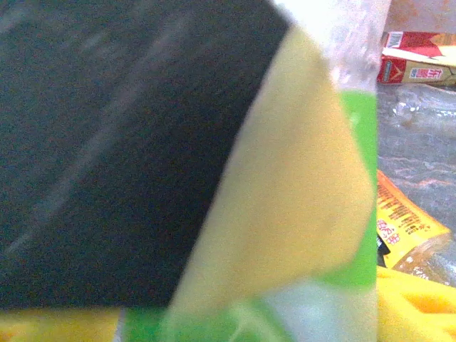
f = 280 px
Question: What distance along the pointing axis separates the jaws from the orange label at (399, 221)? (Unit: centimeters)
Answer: 13.3 centimeters

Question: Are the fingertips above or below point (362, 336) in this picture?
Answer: above

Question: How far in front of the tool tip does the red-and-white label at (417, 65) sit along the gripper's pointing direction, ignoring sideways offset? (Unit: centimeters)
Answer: 35.3 centimeters

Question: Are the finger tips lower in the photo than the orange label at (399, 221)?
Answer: yes

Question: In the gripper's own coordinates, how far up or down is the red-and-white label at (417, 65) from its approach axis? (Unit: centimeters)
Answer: up: 3.3 centimeters

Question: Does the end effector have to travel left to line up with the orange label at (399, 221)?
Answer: no

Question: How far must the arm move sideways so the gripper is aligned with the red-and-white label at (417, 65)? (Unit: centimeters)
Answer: right: 26.7 centimeters

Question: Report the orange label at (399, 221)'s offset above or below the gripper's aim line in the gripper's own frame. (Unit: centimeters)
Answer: down: 7.8 centimeters

